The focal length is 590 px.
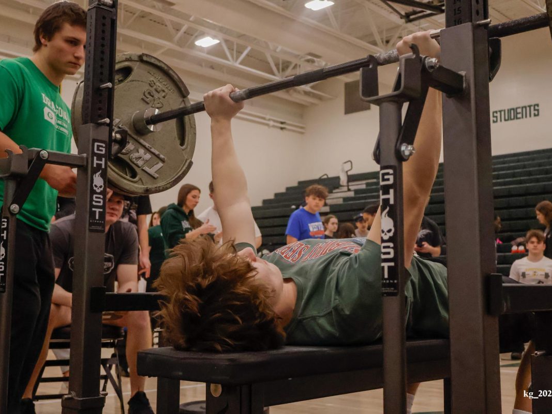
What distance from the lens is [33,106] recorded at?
69.3 inches

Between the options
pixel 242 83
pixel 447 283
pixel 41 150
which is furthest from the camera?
pixel 242 83

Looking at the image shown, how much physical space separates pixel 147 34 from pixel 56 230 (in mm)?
7812

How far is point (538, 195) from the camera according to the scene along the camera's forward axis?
329 inches

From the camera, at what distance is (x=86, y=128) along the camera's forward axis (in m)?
1.67

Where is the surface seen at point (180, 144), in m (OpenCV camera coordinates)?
(-0.37, -0.24, 2.28)

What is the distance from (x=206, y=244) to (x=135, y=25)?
9.22m

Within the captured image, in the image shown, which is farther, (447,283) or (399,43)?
(399,43)

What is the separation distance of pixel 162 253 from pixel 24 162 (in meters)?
2.88

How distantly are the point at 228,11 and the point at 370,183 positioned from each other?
4641mm

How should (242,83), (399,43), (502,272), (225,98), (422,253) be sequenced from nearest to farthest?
(399,43) < (225,98) < (422,253) < (502,272) < (242,83)

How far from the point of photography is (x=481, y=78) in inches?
43.2

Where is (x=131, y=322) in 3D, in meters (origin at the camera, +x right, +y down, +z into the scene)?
(-0.67, 0.53, 2.71)

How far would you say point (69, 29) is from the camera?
1798mm

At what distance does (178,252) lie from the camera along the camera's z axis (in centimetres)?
135

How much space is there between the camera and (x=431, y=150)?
1.29m

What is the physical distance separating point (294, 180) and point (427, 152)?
11975 millimetres

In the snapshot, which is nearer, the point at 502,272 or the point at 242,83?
the point at 502,272

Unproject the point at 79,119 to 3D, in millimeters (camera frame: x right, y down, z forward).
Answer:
(-599, -266, 1797)

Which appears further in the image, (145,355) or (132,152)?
(132,152)

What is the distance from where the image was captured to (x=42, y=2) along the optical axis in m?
7.92

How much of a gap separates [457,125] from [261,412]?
2.26ft

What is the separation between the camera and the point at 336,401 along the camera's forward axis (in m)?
3.13
